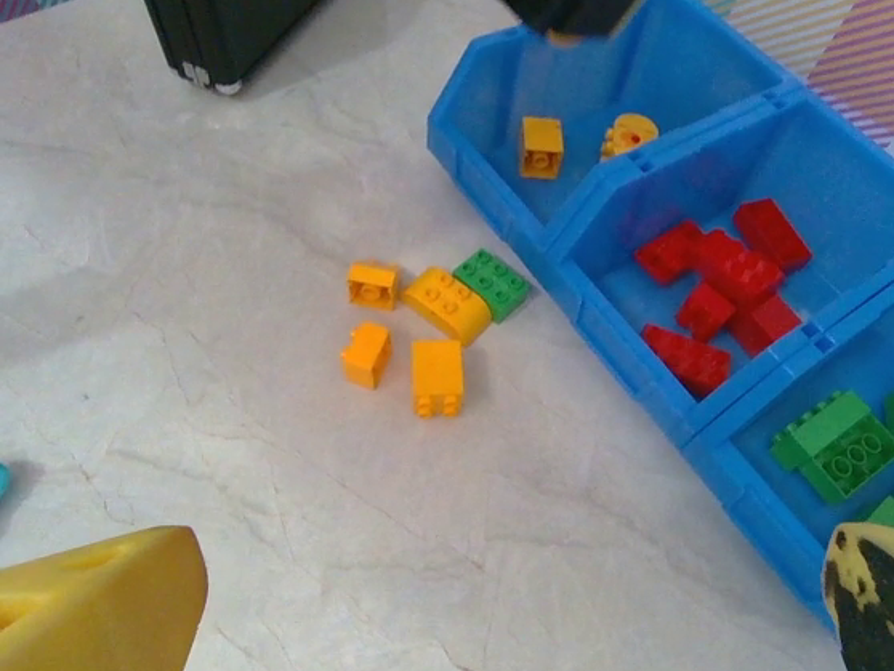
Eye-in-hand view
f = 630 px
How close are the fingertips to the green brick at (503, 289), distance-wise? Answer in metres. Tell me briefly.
The fingertips are 0.366 m from the green brick at (503, 289).
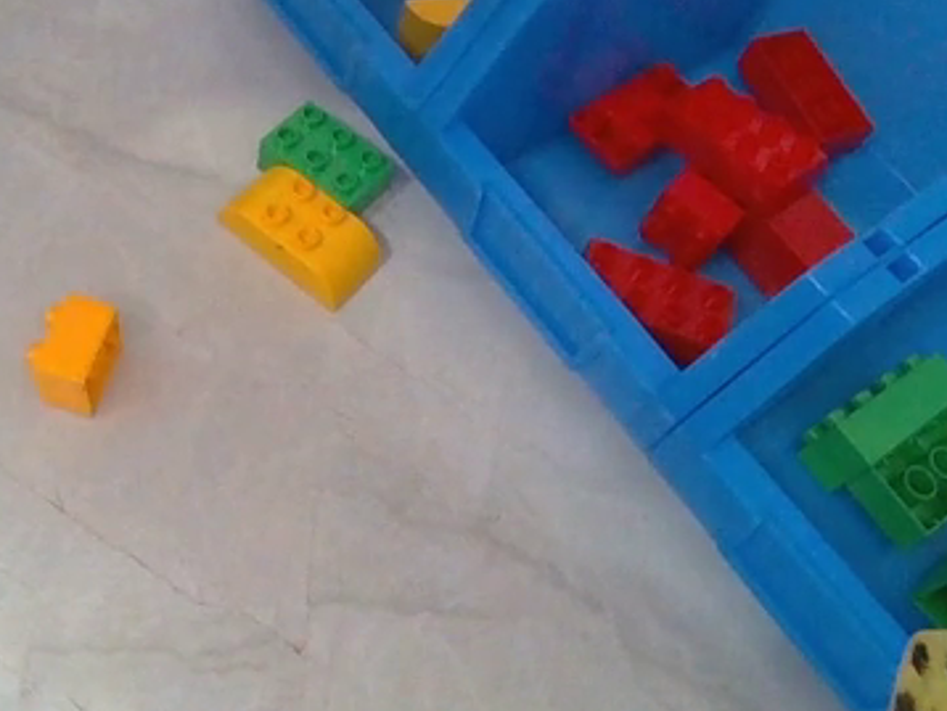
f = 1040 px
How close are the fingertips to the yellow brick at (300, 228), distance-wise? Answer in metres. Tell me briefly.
The fingertips are 0.326 m from the yellow brick at (300, 228).
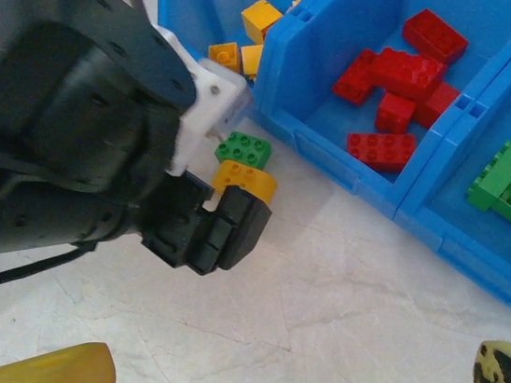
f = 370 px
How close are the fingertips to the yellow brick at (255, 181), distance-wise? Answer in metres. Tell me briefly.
The fingertips are 0.274 m from the yellow brick at (255, 181).
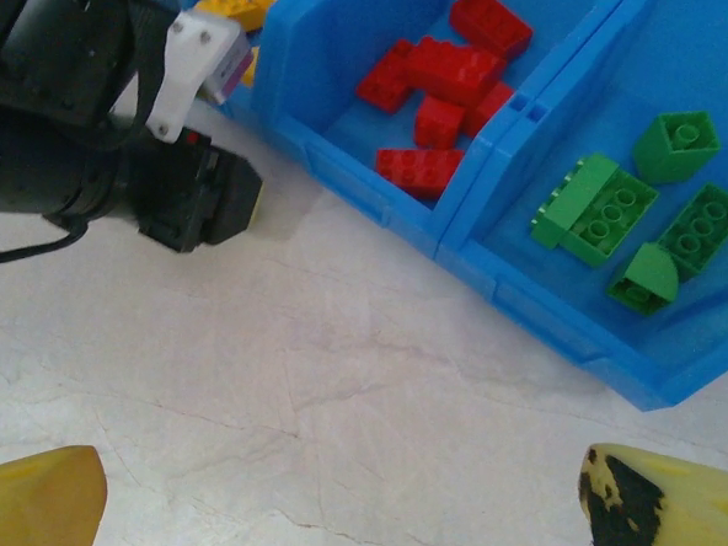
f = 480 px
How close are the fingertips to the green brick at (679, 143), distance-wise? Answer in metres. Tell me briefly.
The fingertips are 0.346 m from the green brick at (679, 143).
